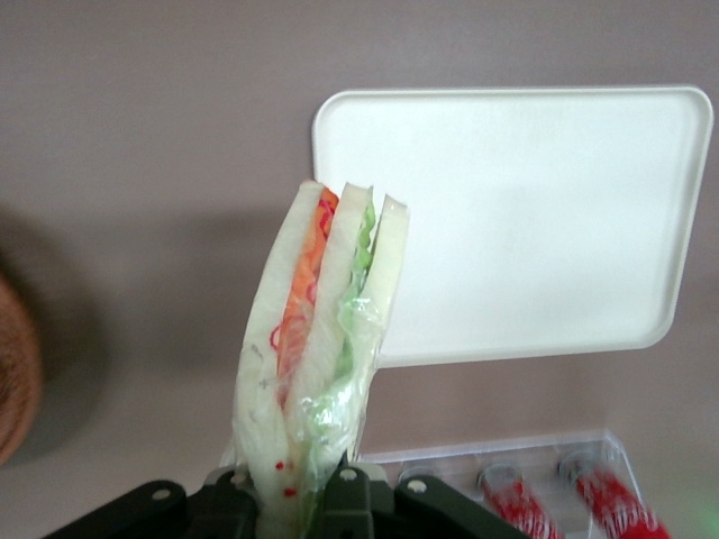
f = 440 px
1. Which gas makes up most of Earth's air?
Nitrogen
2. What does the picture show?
A black gripper holds a wrapped sandwich above a surface with a white tray, a clear container of red-labelled bottles and part of a round brown object.
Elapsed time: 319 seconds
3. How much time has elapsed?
319 seconds
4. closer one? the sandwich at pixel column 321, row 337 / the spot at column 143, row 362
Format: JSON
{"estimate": "sandwich at pixel column 321, row 337"}
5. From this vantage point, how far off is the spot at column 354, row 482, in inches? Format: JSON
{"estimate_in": 4.4}
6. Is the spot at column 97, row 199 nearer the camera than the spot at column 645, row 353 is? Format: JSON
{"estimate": true}
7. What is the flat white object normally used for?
It looks like a tray, which is normally used for holding or carrying things such as food.
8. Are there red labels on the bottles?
Yes, the bottles in the clear container have red labels.
